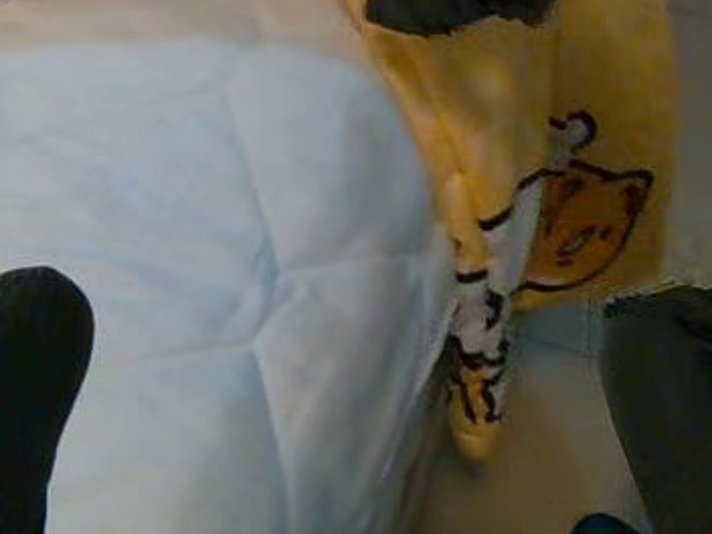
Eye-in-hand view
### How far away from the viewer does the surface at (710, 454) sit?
8.3 centimetres.

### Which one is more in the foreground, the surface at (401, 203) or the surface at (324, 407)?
The surface at (324, 407).

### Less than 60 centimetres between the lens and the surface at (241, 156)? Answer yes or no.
Yes.

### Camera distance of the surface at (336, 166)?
36.2 centimetres.

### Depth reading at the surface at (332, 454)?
33.5 centimetres.

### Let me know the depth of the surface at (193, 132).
34.8 centimetres.

